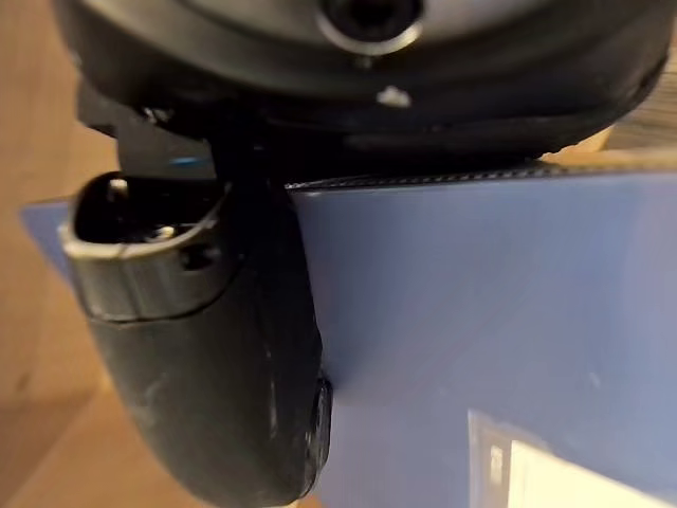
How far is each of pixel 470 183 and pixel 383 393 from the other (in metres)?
0.061

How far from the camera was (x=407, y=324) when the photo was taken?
0.074 m

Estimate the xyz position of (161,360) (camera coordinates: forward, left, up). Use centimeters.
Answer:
(5.3, 3.0, -1.7)

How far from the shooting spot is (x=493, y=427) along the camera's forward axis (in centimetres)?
7.2

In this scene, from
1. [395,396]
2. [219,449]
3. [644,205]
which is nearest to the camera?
[644,205]

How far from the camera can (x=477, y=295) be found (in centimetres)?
6.2

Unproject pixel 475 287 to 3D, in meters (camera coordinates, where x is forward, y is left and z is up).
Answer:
(0.062, -0.025, -0.006)

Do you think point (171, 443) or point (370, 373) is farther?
point (370, 373)

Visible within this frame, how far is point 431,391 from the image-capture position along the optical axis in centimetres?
7.8

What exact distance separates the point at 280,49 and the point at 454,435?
0.089m

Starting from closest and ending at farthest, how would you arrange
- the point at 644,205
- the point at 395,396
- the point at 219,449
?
1. the point at 644,205
2. the point at 219,449
3. the point at 395,396

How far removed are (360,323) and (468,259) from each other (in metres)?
0.033

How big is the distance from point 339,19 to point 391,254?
0.042m

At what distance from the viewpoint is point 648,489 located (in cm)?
5.8

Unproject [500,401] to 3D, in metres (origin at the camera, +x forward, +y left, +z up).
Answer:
(0.069, -0.034, -0.031)

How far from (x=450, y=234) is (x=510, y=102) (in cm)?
2.4

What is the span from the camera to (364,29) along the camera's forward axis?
42mm

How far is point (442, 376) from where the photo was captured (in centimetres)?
7.5

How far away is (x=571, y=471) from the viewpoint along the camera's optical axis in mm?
66

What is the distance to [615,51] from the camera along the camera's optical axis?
47mm

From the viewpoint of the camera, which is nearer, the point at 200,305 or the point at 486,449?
the point at 200,305

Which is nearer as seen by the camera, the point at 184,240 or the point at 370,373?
the point at 184,240

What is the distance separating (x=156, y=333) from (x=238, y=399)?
2.1 centimetres
